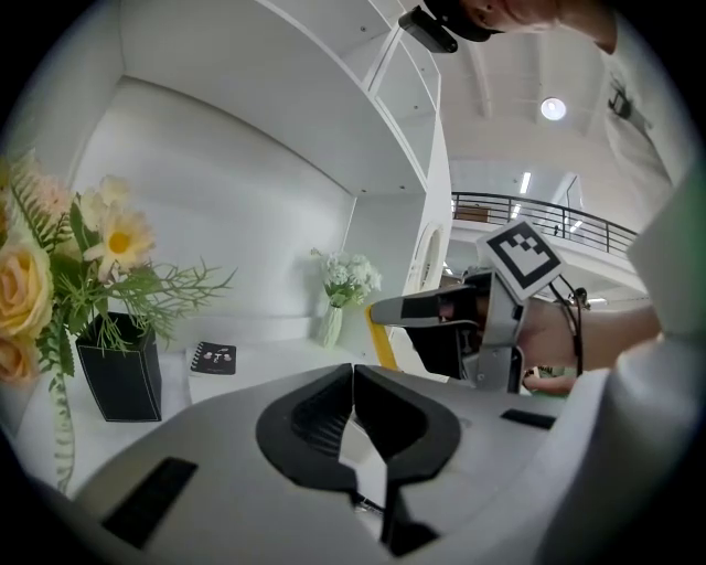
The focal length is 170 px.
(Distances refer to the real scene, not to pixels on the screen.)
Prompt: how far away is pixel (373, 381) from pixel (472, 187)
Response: 576.6 cm.

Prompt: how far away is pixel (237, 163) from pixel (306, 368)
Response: 47.4 cm.

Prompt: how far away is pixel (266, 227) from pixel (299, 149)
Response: 21.0 cm.

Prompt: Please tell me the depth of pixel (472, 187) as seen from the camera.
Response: 377.4 cm.

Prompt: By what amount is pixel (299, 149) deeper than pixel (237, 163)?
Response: 6.4 cm.

